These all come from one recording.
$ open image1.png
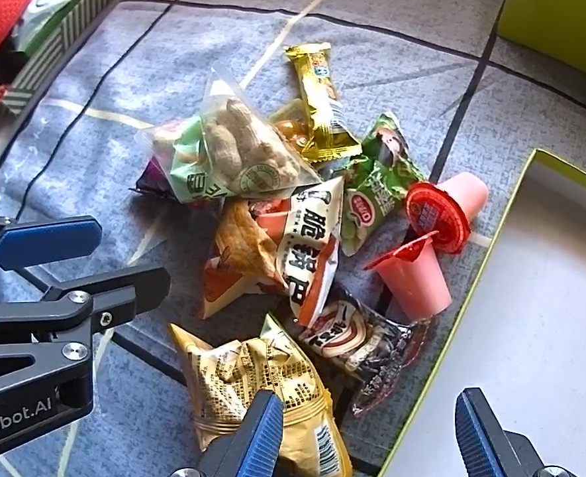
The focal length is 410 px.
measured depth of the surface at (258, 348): 7.4 in.
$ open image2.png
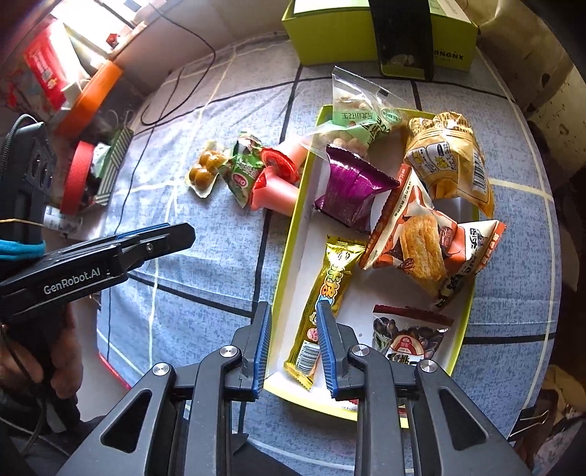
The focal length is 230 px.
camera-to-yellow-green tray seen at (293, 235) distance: 7.4 in.
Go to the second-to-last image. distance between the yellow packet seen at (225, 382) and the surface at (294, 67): 9.9 in.
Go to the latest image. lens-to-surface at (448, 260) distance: 4.5 in.
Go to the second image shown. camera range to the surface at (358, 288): 7.4 in.
